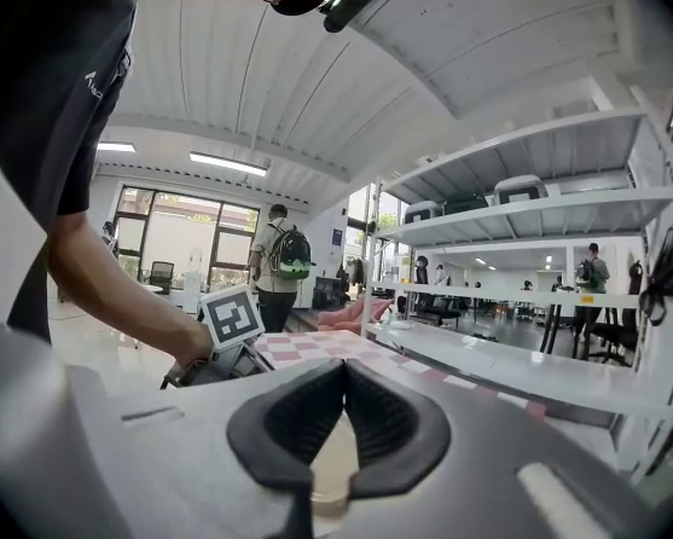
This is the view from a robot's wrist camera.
i need the depth for pixel (x=319, y=123)
The camera is separated from pixel (x=319, y=123) by 2.03m.
Can you tell me whether pixel (x=386, y=260) or pixel (x=220, y=203) is closer to the camera?
Measured from the camera, the closer of pixel (x=386, y=260) and pixel (x=220, y=203) is pixel (x=220, y=203).
Between pixel (x=359, y=174) and pixel (x=331, y=139), which is nearer the lens?
When pixel (x=331, y=139) and pixel (x=359, y=174) are compared by distance to the camera, the closer is pixel (x=331, y=139).
Tell me how far into the scene pixel (x=236, y=129) sits, measured from the camera.
As far as I can tell, pixel (x=236, y=129) is 2.10m from the camera.
